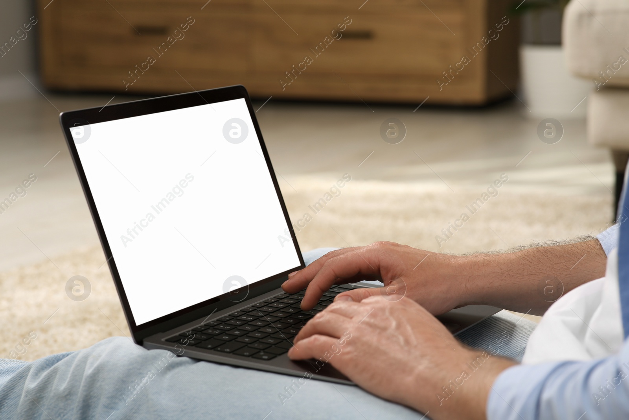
<question>Check whether the width of the white plant pot @ x=551, y=84 is under 4 inches.</question>
<answer>No</answer>
<question>Tell me the actual length of the white plant pot @ x=551, y=84. Answer in a sentence.</question>
<answer>From one end to the other, the white plant pot @ x=551, y=84 is roughly 14.0 inches.</answer>
<question>What's the end-to-end length of the laptop @ x=201, y=230? Tell me briefly.</question>
<answer>Taking its longest dimension, the laptop @ x=201, y=230 measures about 14.1 inches.</answer>
<question>How far does the laptop keyboard @ x=258, y=325 lie from the point of view of this shot? Answer in a sentence.</question>
<answer>Along the camera's viewing axis, the laptop keyboard @ x=258, y=325 is 39.8 inches out.</answer>
<question>Which is nearest the camera out of the laptop @ x=201, y=230 and the white plant pot @ x=551, y=84? Answer in a sentence.</question>
<answer>Weighing the laptop @ x=201, y=230 against the white plant pot @ x=551, y=84 for camera distance, the nearer is the laptop.</answer>
